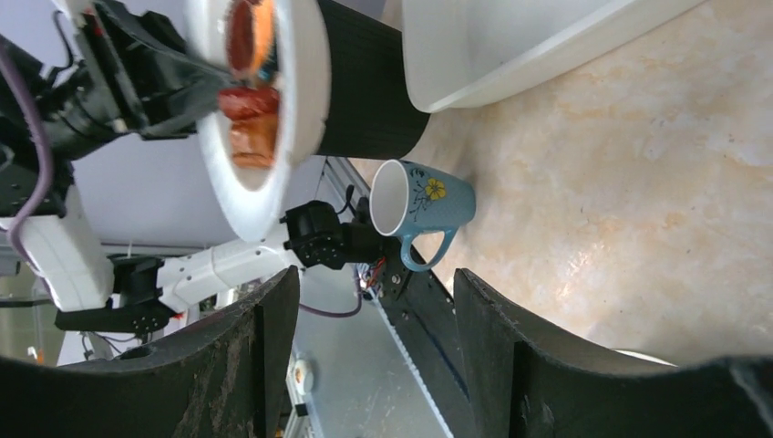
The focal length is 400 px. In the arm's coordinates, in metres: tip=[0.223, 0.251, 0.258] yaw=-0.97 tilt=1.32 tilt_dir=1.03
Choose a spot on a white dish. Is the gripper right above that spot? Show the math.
White dish: at (487, 47)
Where the gripper would land: (678, 289)
Error right in the picture ≈ -0.151 m
Error up in the picture ≈ 0.280 m
Picture right, in the arm's axes = (cos(yaw), sin(yaw)) = (cos(-0.97), sin(-0.97)) = (0.565, -0.825)
Picture up, in the arm's axes = (-sin(yaw), cos(yaw)) = (0.825, 0.565)
Move = error right × picture right + error up × picture up = -0.151 × (0.565, -0.825) + 0.280 × (0.825, 0.565) = (0.146, 0.283) m
Target = tip + move = (0.223, 0.251) + (0.146, 0.283) = (0.369, 0.534) m
Distance to move = √(0.146² + 0.283²) = 0.318 m
Lined up (within 0.02 m)? 0.318 ≥ 0.02, so no
